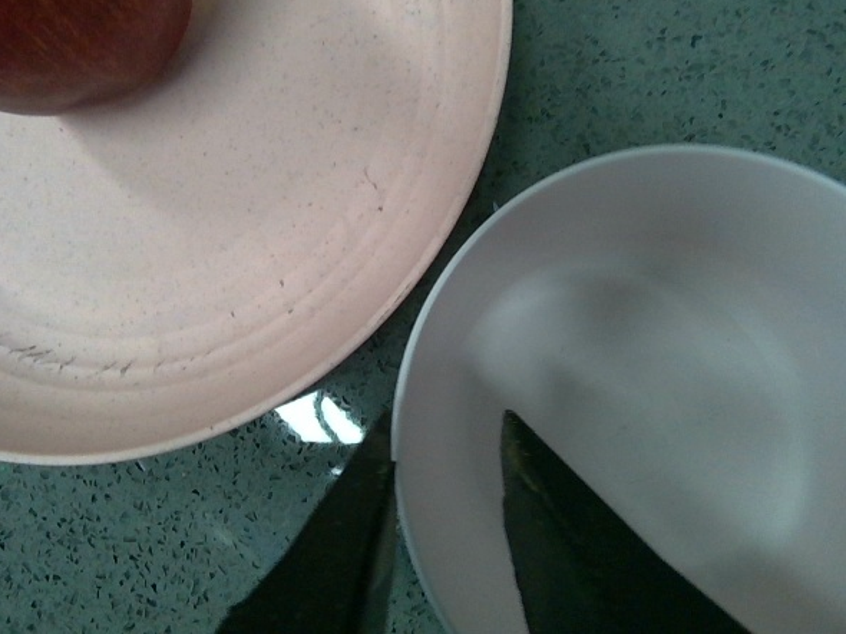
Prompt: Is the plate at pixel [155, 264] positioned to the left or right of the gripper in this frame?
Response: left

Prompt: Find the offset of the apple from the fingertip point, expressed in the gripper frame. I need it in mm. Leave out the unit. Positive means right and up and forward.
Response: -77, 59, 49

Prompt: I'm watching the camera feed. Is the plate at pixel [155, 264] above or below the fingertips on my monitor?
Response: above

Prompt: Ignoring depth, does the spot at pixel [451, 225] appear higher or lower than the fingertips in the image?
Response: higher

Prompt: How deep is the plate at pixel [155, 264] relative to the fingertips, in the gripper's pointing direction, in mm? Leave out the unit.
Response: 69

